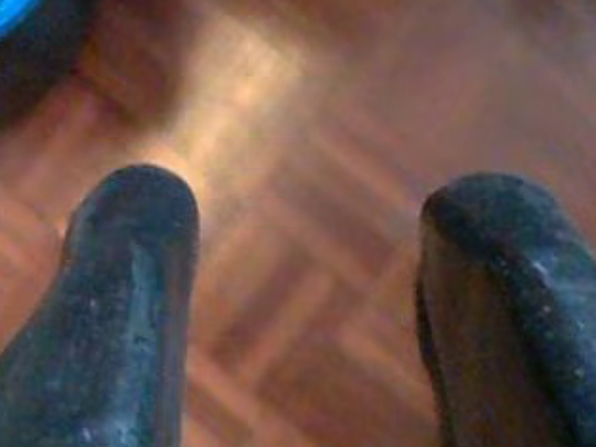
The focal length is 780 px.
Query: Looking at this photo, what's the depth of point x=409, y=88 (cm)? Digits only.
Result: 66.5
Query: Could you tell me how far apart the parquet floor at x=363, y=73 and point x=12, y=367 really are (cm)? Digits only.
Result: 62.5
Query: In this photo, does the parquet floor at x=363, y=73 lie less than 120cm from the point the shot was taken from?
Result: Yes.
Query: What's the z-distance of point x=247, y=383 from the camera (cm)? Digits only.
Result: 68.2
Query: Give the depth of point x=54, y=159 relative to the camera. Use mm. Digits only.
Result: 687
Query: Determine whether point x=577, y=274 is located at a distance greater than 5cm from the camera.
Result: Yes.
